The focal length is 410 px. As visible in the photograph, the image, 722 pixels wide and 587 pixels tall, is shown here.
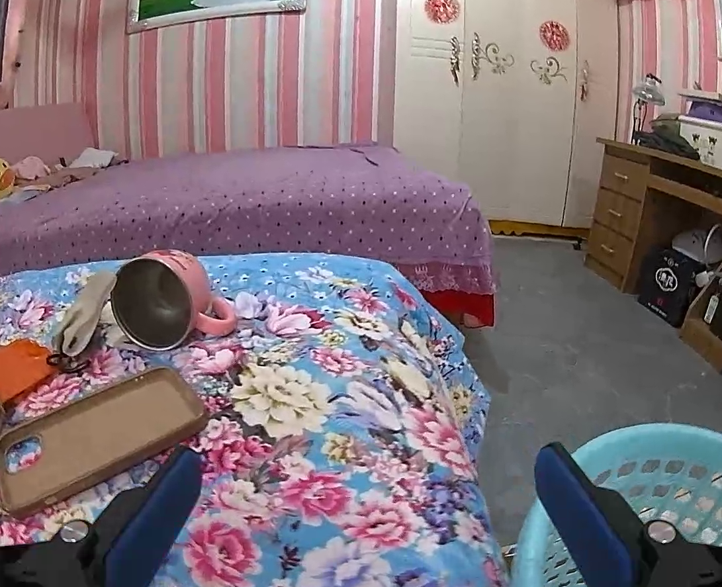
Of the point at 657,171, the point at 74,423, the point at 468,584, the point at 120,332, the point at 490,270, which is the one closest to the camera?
the point at 468,584

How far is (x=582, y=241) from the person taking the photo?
251.7cm

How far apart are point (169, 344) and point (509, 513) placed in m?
0.705

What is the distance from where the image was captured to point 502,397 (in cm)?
102.6

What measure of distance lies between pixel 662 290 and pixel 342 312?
181.2cm

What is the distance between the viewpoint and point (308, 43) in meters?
2.463

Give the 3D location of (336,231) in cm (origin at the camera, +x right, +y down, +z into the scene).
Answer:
(-6.0, -15.2, 99.0)

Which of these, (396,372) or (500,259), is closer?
(396,372)

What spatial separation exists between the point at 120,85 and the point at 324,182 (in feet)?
8.212

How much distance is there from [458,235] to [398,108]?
4.782 ft

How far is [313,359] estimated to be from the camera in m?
0.281

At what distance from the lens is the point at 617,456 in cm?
20.5

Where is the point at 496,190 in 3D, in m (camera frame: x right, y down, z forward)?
(0.845, -0.659, 2.413)

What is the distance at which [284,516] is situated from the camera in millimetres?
169

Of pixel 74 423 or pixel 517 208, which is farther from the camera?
pixel 517 208

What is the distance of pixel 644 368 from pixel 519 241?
1.398 metres

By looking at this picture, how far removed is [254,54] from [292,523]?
9.823 feet

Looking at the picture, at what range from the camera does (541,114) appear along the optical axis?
2.219 meters

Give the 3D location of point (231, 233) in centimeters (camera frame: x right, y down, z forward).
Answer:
(-31.7, -15.0, 96.5)

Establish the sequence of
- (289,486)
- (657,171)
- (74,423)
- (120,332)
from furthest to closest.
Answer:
(657,171), (120,332), (74,423), (289,486)

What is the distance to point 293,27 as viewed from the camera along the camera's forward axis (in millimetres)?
2400

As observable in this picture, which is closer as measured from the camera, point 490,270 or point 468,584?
point 468,584

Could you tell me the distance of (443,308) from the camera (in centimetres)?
110.2
